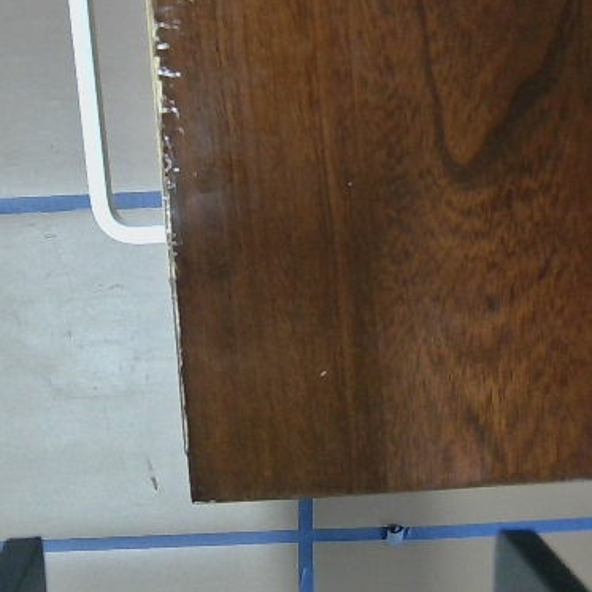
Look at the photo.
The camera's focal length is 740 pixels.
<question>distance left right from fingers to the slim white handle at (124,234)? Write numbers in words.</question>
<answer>Left by five centimetres.</answer>
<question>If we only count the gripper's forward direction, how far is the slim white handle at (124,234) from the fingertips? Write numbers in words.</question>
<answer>Sixteen centimetres.</answer>
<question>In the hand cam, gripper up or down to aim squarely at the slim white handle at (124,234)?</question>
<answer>Up.</answer>
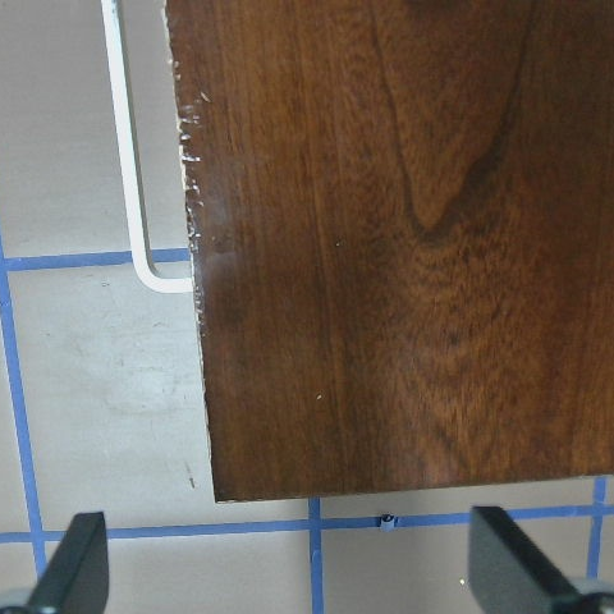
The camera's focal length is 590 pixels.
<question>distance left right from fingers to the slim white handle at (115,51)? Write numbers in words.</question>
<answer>Left by seven centimetres.</answer>
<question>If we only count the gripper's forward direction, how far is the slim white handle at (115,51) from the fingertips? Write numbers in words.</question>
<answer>Fifteen centimetres.</answer>
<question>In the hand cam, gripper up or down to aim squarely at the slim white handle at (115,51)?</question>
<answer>Up.</answer>
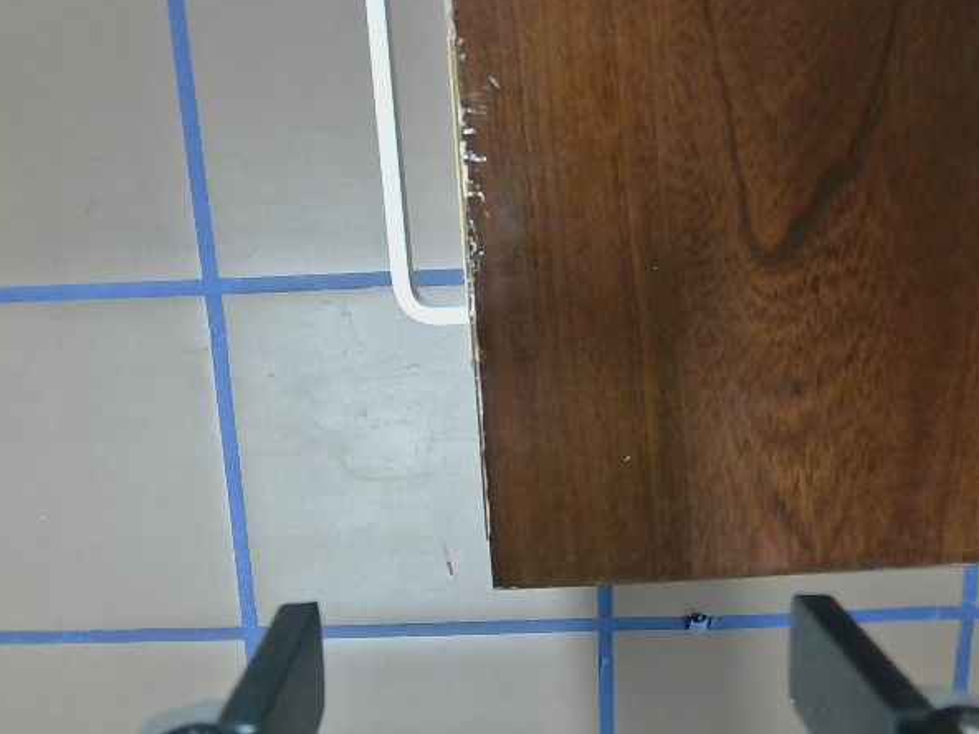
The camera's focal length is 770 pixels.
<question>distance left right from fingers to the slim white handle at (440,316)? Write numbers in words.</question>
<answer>Left by three centimetres.</answer>
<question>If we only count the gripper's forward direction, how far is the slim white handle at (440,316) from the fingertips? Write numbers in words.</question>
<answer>Seventeen centimetres.</answer>
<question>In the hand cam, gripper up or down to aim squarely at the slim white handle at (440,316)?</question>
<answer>Up.</answer>
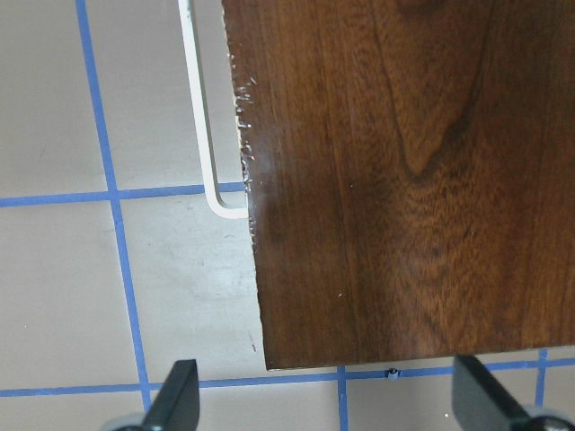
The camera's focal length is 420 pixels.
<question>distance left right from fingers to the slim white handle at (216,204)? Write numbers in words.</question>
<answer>Left by seven centimetres.</answer>
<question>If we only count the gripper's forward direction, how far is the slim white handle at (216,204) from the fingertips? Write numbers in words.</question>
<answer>Fifteen centimetres.</answer>
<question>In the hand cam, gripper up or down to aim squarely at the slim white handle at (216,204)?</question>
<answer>Up.</answer>
